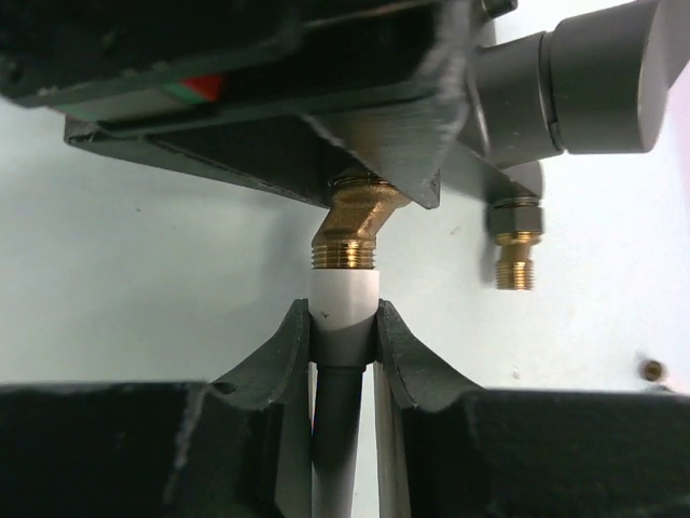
(1) Does this frame include the white sleeve?
Solution: yes
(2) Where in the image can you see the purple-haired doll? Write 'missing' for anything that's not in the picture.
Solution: missing
(3) Where along the depth axis is the point at x=498, y=53, counting from the camera?
Solution: 6.4 inches
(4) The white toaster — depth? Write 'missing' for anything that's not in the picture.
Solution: missing
(5) Depth estimate for the point at x=41, y=137, please.
Solution: 4.6 inches
